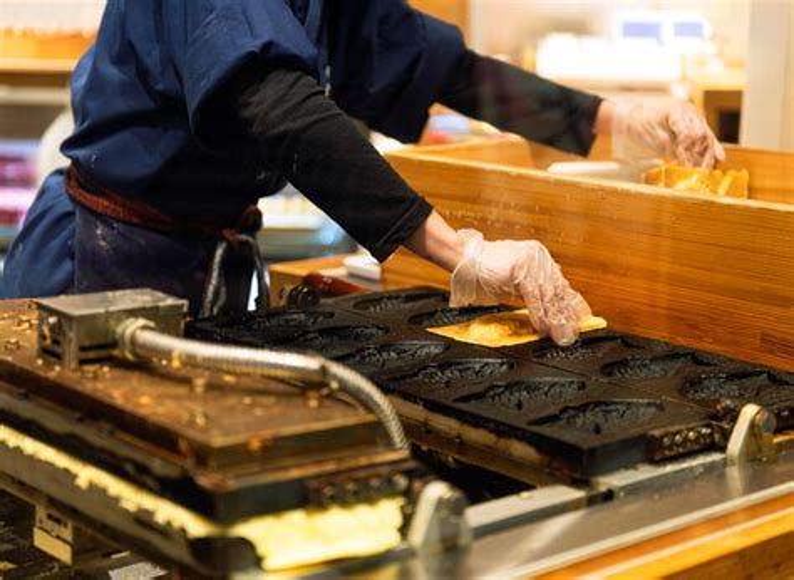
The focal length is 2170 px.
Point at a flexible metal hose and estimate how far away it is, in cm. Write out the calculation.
Location: (257, 366)
Edge pixels: (116, 329), (391, 406)
Span in the image = √((391 - 116)² + (406 - 329)²) = 286 px
True span ≈ 26.8 cm
Distance = focal length × true span / span in the image = 2170 × 26.8 / 286 = 203.3 cm
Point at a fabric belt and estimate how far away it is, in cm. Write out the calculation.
Location: (149, 212)
Edge pixels: (66, 188), (255, 232)
Span in the image = √((255 - 66)² + (232 - 188)²) = 194 px
True span ≈ 26.0 cm
Distance = focal length × true span / span in the image = 2170 × 26.0 / 194 = 290.8 cm
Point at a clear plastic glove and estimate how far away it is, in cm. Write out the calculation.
Location: (521, 282)
Edge pixels: (464, 255), (583, 317)
Span in the image = √((583 - 464)² + (317 - 255)²) = 134 px
True span ≈ 15.7 cm
Distance = focal length × true span / span in the image = 2170 × 15.7 / 134 = 254.2 cm
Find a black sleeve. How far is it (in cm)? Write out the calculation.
Location: (327, 158)
Edge pixels: (240, 72), (407, 237)
Span in the image = √((407 - 240)² + (237 - 72)²) = 235 px
True span ≈ 27.0 cm
Distance = focal length × true span / span in the image = 2170 × 27.0 / 235 = 249.3 cm
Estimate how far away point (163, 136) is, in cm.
280.0
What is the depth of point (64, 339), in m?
2.120
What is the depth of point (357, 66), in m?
3.075
